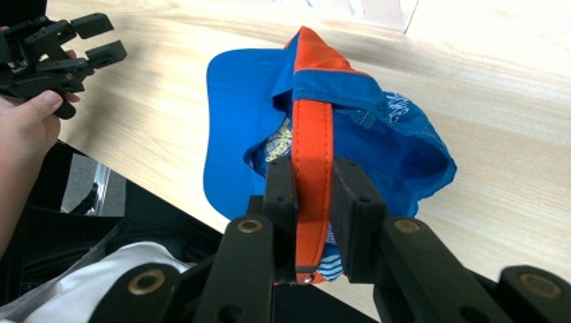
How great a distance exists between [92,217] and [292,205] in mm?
623

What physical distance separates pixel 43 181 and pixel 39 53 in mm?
1146

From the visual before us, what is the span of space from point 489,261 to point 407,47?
181mm

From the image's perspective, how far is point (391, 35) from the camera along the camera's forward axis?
0.247 meters

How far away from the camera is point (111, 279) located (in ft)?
1.194

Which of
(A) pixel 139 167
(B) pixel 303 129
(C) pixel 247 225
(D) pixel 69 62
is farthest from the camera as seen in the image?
(A) pixel 139 167

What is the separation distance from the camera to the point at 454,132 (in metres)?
0.229

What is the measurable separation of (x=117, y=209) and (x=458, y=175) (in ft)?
4.871

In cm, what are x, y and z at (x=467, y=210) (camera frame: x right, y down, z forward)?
(14.3, 3.9, 22.7)

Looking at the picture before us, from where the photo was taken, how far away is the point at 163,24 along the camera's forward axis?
36.6cm

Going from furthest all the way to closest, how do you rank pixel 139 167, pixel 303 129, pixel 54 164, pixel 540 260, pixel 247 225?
pixel 54 164, pixel 139 167, pixel 540 260, pixel 303 129, pixel 247 225

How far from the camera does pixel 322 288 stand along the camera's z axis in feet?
0.926

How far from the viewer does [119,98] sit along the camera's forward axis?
1.328 feet

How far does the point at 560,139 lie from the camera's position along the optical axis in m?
0.201

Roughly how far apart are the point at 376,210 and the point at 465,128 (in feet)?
0.639

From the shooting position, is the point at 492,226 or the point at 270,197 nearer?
the point at 270,197

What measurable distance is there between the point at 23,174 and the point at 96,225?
22.0cm

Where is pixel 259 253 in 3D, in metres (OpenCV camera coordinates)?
(-0.005, 0.020, 0.062)

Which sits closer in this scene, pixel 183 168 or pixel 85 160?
pixel 183 168

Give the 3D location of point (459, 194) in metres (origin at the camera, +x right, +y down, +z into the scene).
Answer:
(0.137, 0.026, 0.229)

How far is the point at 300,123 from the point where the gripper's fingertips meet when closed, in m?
0.022

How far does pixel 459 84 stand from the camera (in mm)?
226

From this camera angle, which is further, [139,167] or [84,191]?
[84,191]

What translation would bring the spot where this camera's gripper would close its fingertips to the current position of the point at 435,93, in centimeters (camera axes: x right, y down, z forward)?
(11.2, -6.1, 12.1)

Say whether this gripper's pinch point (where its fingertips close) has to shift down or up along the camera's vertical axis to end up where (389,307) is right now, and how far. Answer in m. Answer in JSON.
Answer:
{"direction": "down", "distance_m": 0.028}

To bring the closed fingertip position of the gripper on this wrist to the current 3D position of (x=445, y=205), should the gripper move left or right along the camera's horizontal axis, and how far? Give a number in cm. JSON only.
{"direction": "right", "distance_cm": 12.0}

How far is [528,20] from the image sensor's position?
0.206m
